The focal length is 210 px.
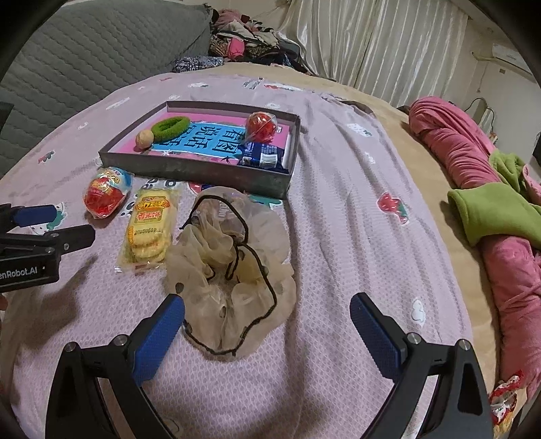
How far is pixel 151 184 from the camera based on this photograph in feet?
0.778

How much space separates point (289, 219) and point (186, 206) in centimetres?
11.5

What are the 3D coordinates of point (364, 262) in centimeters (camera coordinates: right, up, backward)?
(9.8, -2.7, -19.5)

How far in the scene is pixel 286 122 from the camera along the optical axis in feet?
1.244

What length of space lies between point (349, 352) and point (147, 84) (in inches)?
36.56

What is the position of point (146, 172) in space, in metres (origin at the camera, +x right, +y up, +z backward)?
(-0.171, 0.090, -0.245)

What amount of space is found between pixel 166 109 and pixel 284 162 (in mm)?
327

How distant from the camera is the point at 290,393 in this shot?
0.115 m

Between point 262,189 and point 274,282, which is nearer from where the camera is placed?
point 274,282

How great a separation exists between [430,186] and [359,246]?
35.9 cm

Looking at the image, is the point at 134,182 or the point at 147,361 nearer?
the point at 147,361

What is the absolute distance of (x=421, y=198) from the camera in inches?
12.47

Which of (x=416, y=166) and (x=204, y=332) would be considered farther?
(x=416, y=166)

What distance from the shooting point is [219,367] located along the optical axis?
0.120 meters

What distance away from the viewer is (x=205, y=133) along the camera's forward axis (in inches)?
12.79

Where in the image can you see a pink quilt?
[474, 162]

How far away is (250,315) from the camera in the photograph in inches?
4.84

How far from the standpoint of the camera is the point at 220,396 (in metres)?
0.106
